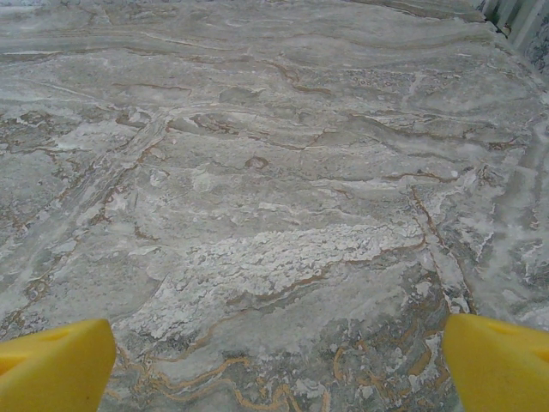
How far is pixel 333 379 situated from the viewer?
0.137m

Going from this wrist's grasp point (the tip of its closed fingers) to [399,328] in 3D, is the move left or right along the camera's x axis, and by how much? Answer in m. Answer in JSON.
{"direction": "right", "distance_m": 0.054}

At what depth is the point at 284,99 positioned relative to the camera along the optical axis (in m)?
0.259

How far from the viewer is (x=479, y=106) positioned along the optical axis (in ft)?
0.820

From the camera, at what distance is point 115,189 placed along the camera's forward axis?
0.203 meters

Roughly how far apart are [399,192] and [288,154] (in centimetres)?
7.3

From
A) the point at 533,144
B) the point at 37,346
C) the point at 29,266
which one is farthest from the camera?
the point at 533,144

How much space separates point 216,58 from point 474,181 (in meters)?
0.231

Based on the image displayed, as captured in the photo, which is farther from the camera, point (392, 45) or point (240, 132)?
point (392, 45)

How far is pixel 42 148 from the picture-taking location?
22.8 cm

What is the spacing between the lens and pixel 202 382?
137mm

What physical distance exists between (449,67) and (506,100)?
56 millimetres

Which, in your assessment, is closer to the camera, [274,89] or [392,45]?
[274,89]

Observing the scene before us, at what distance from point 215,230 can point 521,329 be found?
13.9cm

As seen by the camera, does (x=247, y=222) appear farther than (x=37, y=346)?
Yes

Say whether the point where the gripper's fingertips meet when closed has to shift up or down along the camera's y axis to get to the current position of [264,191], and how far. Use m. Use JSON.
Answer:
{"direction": "up", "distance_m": 0.044}

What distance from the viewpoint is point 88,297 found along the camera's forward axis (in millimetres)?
160

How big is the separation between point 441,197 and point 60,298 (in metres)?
0.209

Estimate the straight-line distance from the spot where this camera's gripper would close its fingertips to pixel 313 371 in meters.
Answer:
0.058

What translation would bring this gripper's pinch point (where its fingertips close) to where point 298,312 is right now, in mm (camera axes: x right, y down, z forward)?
(9, 13, 61)

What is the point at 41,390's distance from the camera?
0.221 ft

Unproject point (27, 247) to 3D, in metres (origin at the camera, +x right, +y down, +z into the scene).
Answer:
(-0.134, 0.022, 0.178)

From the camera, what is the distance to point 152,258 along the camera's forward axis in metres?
0.173

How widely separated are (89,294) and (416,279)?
0.159 metres

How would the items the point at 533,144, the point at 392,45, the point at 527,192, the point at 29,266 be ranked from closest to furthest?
the point at 29,266 → the point at 527,192 → the point at 533,144 → the point at 392,45

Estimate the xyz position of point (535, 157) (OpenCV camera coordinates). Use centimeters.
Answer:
(16.8, -3.2, 21.4)

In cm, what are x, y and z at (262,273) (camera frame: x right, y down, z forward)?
(-0.7, 3.3, 16.7)
